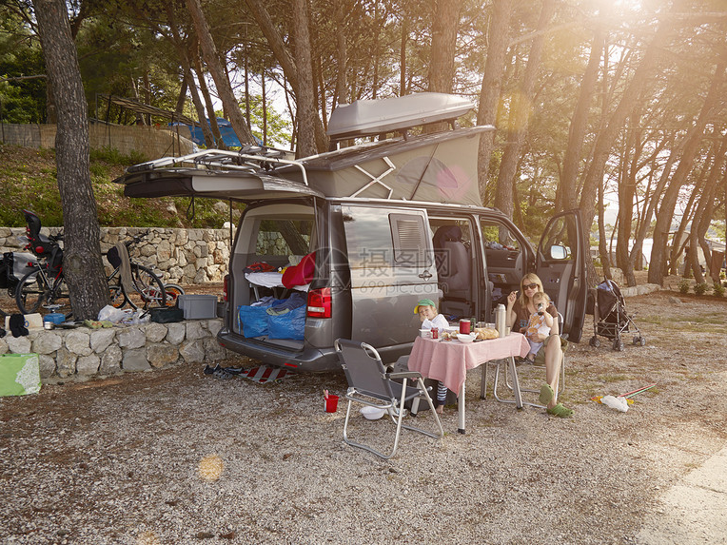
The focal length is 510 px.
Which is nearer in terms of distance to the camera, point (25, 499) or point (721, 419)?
point (25, 499)

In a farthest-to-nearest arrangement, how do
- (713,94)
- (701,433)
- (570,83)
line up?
(570,83), (713,94), (701,433)

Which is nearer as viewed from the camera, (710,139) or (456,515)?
(456,515)

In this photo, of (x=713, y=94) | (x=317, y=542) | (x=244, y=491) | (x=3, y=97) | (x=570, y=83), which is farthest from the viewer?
(x=3, y=97)

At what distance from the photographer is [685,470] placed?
354 cm

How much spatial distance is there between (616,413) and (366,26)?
458 inches

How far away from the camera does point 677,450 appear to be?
390 cm

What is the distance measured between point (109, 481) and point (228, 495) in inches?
32.7

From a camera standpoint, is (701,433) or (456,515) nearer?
(456,515)

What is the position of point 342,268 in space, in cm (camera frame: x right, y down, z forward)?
(-19, -3, 466)

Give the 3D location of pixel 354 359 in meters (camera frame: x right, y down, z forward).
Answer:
(-0.07, 0.67, 3.96)

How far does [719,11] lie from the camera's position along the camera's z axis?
385 inches

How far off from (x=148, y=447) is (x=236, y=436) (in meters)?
0.64

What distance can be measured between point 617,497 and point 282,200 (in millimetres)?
3805

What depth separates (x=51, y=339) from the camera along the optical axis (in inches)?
218

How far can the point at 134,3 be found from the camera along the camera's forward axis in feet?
42.4

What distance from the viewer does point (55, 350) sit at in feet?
18.3

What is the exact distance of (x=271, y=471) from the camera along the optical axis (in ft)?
11.6

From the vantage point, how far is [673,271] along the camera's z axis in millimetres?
24812

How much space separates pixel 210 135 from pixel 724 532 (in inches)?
575

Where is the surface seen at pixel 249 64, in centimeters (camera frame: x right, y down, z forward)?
(-404, -741, 1836)

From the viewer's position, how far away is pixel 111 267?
1166cm

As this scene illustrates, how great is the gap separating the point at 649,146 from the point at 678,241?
529cm
